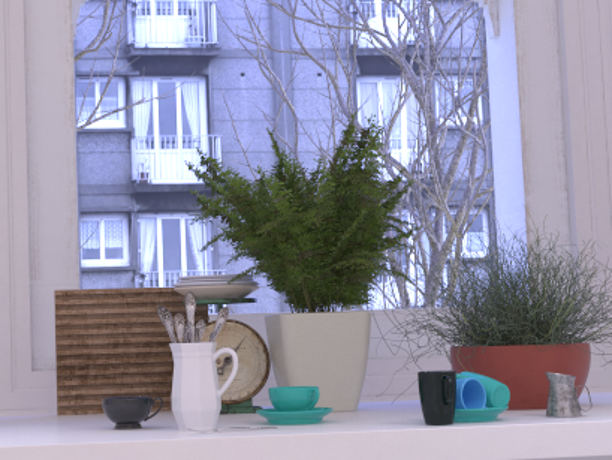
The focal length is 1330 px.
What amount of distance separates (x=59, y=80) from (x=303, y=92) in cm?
362

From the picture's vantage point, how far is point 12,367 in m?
2.76

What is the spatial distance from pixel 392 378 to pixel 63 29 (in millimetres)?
1054

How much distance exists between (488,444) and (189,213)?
443cm

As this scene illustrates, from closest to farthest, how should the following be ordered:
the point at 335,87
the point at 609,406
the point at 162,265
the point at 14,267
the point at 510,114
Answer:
the point at 609,406, the point at 14,267, the point at 510,114, the point at 335,87, the point at 162,265

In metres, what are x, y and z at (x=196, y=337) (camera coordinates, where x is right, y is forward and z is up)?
(-0.17, 2.02, -0.16)

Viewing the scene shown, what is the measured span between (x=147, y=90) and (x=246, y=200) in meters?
4.09

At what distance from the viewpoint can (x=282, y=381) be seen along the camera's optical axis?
2369 mm

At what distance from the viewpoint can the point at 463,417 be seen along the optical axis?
1.99 metres

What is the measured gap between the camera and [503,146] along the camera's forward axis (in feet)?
10.5

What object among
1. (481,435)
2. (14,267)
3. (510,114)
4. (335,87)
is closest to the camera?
(481,435)

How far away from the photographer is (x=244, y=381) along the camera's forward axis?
7.87 feet

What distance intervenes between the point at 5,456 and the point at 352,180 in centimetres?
80

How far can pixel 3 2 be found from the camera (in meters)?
2.82

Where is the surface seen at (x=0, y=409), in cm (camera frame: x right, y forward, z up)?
(-64, 274, -38)

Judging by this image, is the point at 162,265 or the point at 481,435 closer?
the point at 481,435

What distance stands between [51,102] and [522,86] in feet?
3.55

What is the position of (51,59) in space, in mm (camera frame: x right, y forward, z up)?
(-558, 2871, 375)

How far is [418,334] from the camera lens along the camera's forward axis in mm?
3008

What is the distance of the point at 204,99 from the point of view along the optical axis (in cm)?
632

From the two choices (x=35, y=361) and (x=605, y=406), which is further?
(x=35, y=361)

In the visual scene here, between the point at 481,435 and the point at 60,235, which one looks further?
the point at 60,235

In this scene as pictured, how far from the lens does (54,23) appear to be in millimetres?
2879
